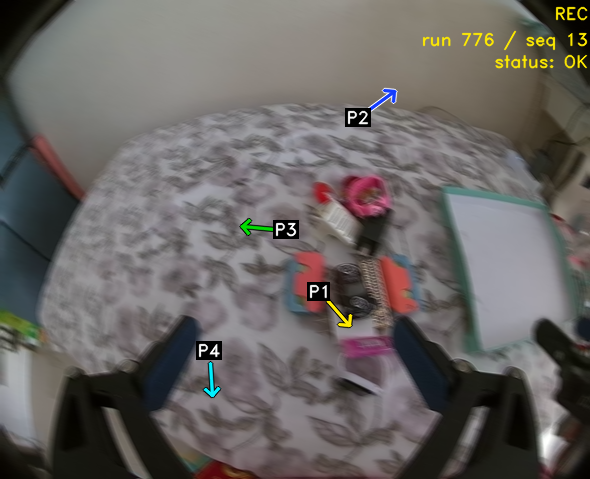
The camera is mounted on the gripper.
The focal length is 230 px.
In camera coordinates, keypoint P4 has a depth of 207mm.
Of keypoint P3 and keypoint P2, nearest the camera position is keypoint P3.
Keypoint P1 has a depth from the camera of 206mm.
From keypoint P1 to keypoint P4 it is 171mm.
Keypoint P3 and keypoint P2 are 491mm apart.
